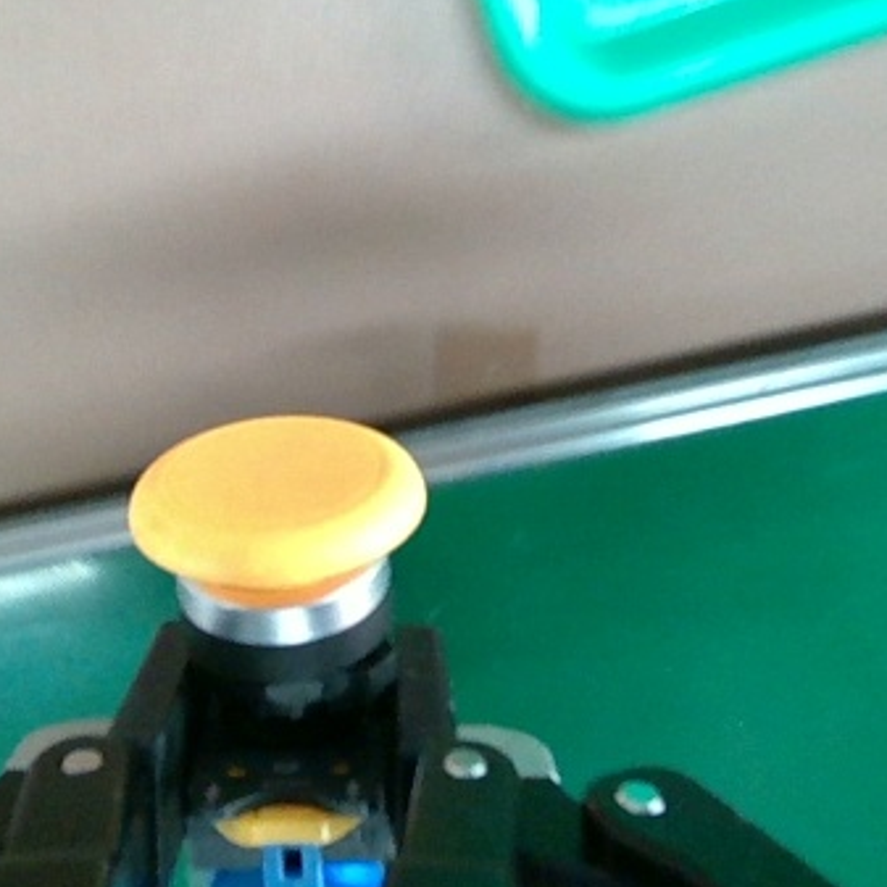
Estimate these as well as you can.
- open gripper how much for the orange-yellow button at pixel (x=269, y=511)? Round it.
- approx. 4 centimeters
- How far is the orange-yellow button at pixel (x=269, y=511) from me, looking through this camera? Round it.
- approx. 14 centimeters
